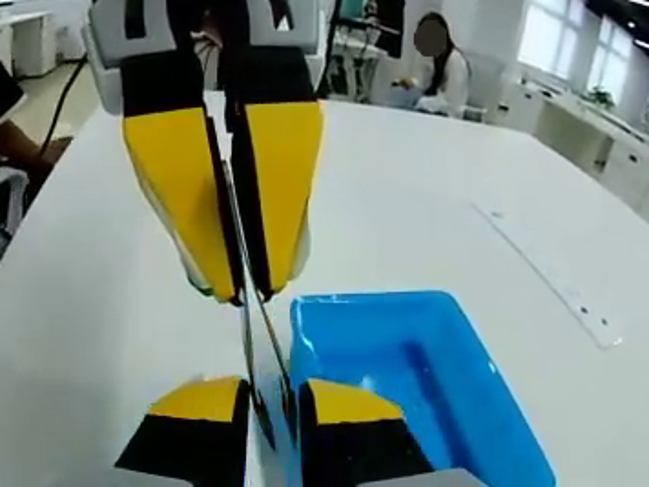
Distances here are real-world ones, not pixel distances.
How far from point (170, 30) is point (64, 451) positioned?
22.2 cm

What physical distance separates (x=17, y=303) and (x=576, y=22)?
653.1cm

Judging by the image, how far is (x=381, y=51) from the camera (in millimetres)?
2251

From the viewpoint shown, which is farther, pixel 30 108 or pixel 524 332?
pixel 30 108

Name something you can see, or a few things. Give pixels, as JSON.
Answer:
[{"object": "tweezers", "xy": [243, 290]}]

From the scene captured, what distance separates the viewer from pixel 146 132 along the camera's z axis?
0.081m

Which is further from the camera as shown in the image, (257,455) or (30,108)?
(30,108)

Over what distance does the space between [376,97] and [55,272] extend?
2352mm

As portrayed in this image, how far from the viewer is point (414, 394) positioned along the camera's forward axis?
25.8 centimetres

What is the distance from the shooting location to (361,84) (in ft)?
7.632

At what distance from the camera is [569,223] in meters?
0.576

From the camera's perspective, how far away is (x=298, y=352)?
228mm

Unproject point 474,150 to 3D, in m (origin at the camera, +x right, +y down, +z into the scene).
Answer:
(0.331, -0.194, 0.778)

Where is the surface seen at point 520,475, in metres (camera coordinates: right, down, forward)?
(0.120, 0.139, 0.177)

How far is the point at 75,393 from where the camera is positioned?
0.636 ft

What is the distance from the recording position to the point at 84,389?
0.199 m

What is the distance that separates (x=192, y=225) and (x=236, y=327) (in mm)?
211

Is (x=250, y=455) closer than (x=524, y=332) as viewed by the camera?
Yes
